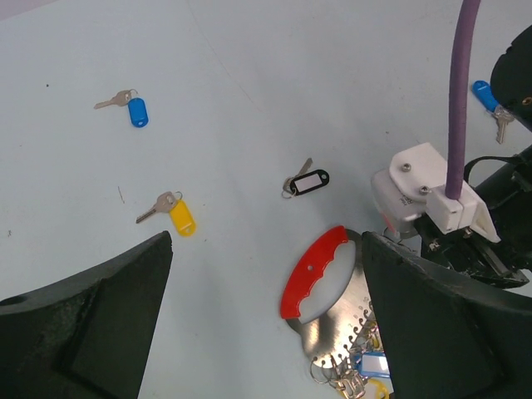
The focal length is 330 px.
Prompt: In pixel coordinates, is x of the blue key at column 480, row 87 minus x of the blue plastic tag at column 137, row 105 negative or positive?
Response: positive

Prompt: Numbering them 1 and 2 from the left in this photo, which gets number 1, the blue plastic tag at column 137, row 105 or the blue key at column 480, row 87?
Response: the blue plastic tag

